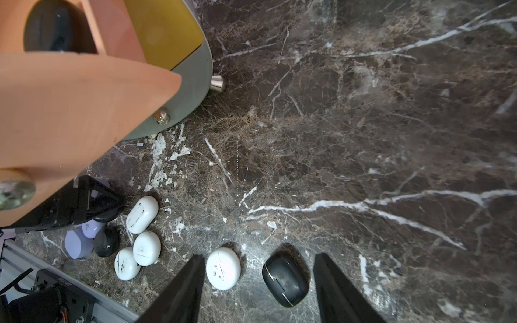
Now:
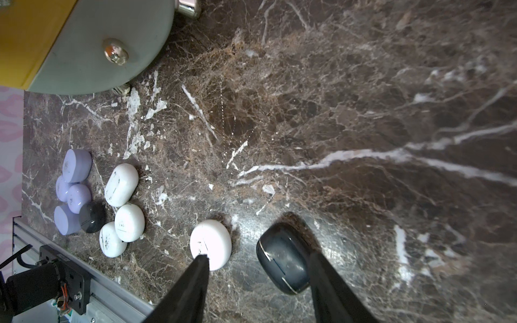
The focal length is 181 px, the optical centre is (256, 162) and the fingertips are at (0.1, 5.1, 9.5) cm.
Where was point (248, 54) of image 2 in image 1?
[259, 124]
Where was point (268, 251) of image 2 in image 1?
[272, 273]
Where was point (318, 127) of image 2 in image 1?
[308, 182]
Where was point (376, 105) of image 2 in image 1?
[345, 172]
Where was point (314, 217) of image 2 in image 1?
[305, 247]
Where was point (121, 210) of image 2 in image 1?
[140, 236]
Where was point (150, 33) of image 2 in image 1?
[188, 104]
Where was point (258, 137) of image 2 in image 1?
[265, 184]
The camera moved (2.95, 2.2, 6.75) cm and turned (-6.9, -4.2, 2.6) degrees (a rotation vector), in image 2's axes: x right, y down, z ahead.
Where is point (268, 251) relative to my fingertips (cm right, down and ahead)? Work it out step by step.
Match in image 1: (272, 273)
Lens distortion: small
Without the rotation = (272, 273) rotated by (6.9, 4.2, -2.6) degrees = (288, 245)
Disparity in x = 288 - 268 = 20 px
Pixels from centre = 288 - 256 = 32 px
Depth = (focal length · move right - pixels from centre · move ahead) / disparity = (181 · 2.95 - 32 · 6.75) / 20 = (533.95 - 216) / 20 = 317.95 / 20 = 15.9 cm
Right of the camera ≈ 1.0 cm
Down from the camera ≈ 7.3 cm
Offset = (right, down, depth) - fingertips = (1.0, 7.3, 15.9) - (0.1, 5.1, 9.5) = (0.9, 2.2, 6.4) cm
Between the fingers? no
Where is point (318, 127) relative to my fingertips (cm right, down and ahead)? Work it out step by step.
Match in image 1: (308, 182)
Lens distortion: small, but non-square pixels can throw off triangulation
Depth ≈ 16.2 cm
Right of the camera ≈ 5.5 cm
Down from the camera ≈ -2.8 cm
Offset = (right, down, depth) - fingertips = (5.5, -2.8, 16.2) - (0.1, 5.1, 9.5) = (5.4, -7.9, 6.7) cm
Between the fingers? no
